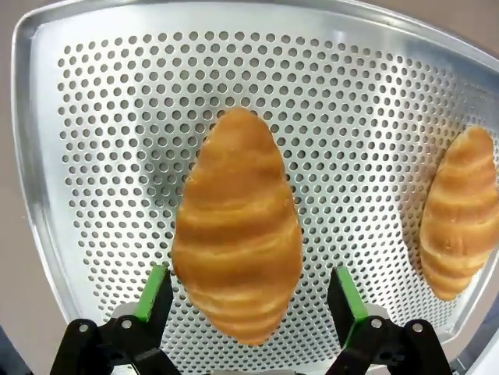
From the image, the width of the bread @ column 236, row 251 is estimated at 6.2 centimetres.
